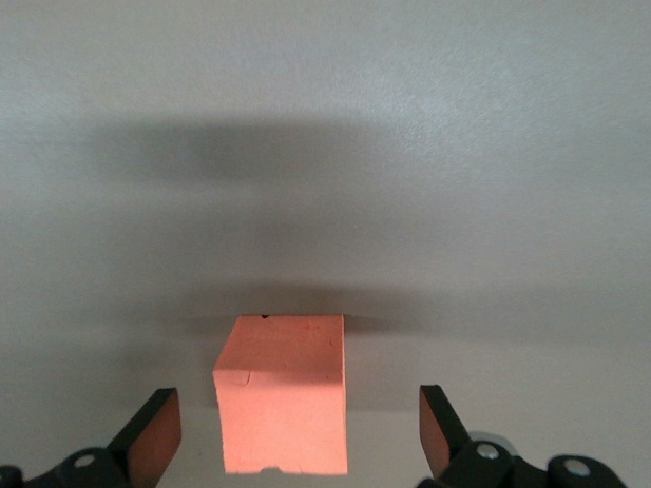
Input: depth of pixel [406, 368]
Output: 251 millimeters
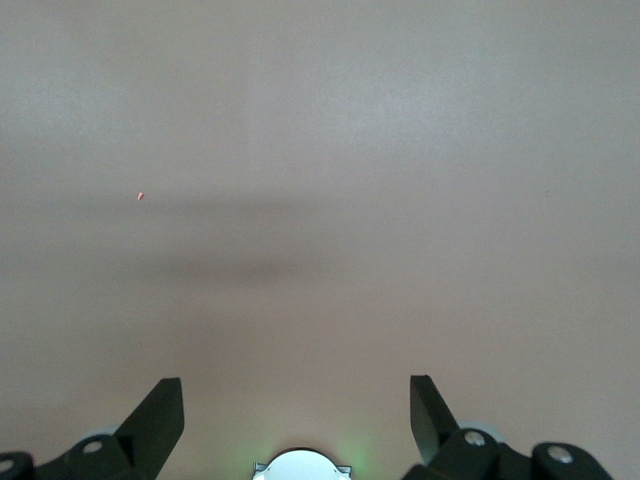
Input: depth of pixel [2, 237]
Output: 645 millimeters
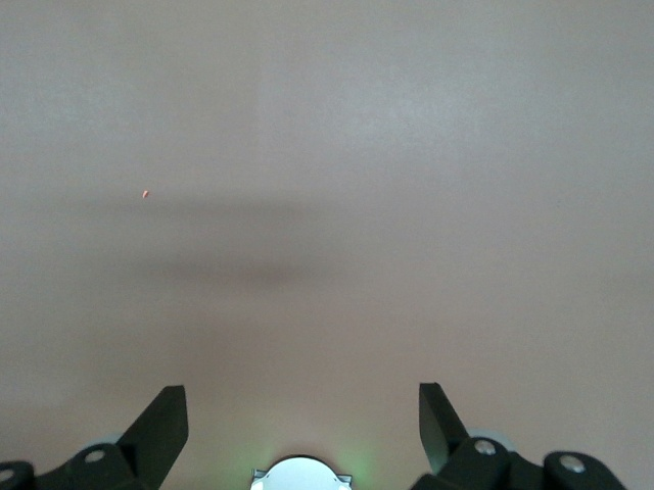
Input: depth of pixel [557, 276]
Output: 642 millimeters
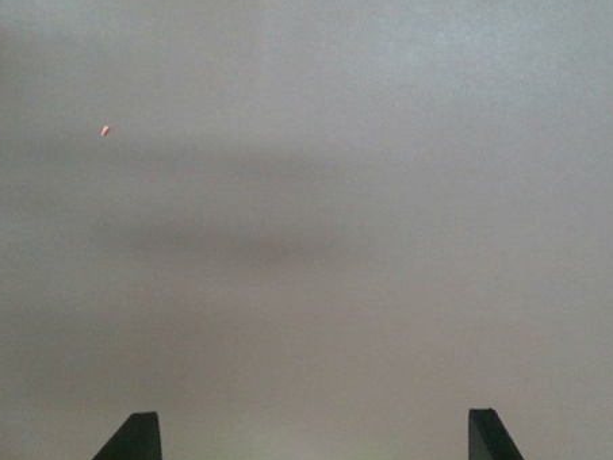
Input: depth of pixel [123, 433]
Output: 138 millimeters
